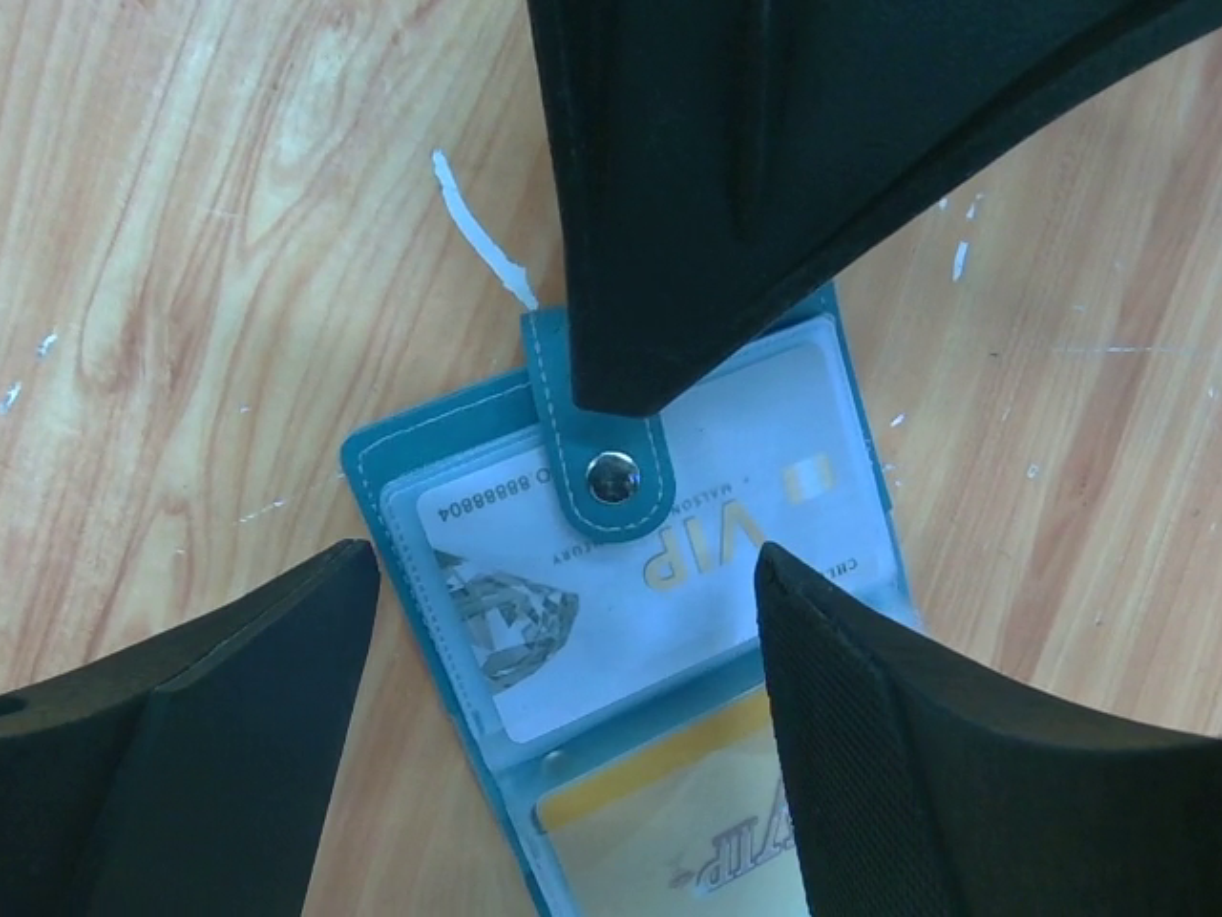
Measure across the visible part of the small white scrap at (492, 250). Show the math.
Real span: about 3.2 cm
Opposite edges: (433, 166), (534, 310)
Span in the image = sqrt((534 - 433)^2 + (310 - 166)^2) = 176 px
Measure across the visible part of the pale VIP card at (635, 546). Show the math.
Real span: about 8.9 cm
Opposite edges: (465, 622), (866, 444)
Span in the image = sqrt((866 - 465)^2 + (622 - 444)^2) = 439 px
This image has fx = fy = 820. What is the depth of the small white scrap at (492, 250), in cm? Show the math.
Depth = focal length * real span / span in the image = 820 * 3.2 / 176 = 14.9 cm
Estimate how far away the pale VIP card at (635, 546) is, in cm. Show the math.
Depth = focal length * real span / span in the image = 820 * 8.9 / 439 = 16.6 cm
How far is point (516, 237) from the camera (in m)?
0.16
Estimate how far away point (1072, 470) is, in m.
0.20
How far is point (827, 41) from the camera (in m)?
0.09
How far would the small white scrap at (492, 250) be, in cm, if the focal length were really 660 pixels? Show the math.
Depth = focal length * real span / span in the image = 660 * 3.2 / 176 = 12.0 cm
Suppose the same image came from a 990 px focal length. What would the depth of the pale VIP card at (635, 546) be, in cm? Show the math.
Depth = focal length * real span / span in the image = 990 * 8.9 / 439 = 20.1 cm
